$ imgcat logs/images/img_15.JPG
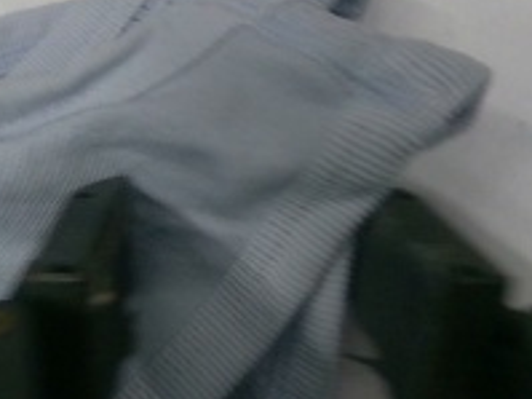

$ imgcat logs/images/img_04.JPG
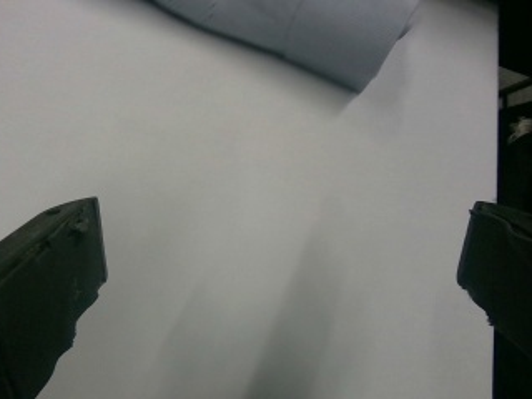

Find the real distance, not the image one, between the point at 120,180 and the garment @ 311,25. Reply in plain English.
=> approx 14.0 cm
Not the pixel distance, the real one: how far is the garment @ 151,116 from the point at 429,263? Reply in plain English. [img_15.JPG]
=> Close to 4.7 cm.
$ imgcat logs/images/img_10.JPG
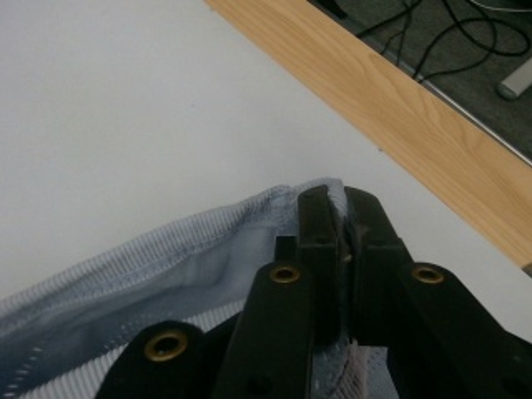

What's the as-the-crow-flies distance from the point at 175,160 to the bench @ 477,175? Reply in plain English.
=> 23.2 cm
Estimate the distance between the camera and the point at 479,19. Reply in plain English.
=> About 130.3 cm.
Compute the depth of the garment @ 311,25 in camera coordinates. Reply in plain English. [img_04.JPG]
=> About 21.1 cm.
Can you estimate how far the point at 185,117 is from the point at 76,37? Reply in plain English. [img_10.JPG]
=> Just about 12.6 cm.
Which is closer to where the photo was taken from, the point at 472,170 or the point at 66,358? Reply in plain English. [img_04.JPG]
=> Should be the point at 66,358.
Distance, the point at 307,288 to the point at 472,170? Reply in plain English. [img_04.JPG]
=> Straight line: 13.1 cm.
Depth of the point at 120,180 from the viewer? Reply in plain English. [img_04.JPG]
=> The depth is 16.1 cm.
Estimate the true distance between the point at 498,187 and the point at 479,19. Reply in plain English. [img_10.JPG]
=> Just about 139.0 cm.
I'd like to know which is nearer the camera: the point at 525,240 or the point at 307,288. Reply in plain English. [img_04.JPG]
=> The point at 525,240 is closer.
